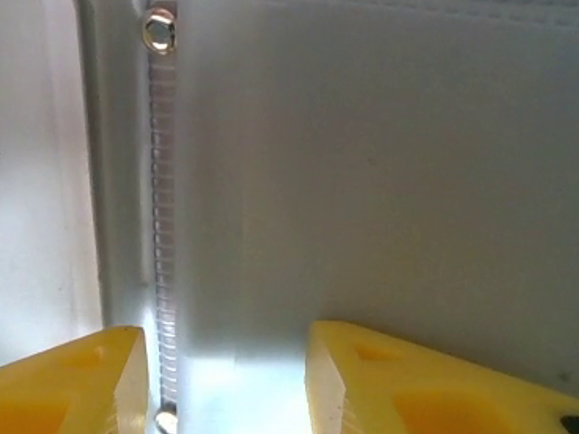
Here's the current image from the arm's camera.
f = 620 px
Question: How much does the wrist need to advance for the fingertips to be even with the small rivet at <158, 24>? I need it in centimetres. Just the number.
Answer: 1.3

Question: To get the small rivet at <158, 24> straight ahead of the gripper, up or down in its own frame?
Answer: up

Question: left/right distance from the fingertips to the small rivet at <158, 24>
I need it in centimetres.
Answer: left 1.0

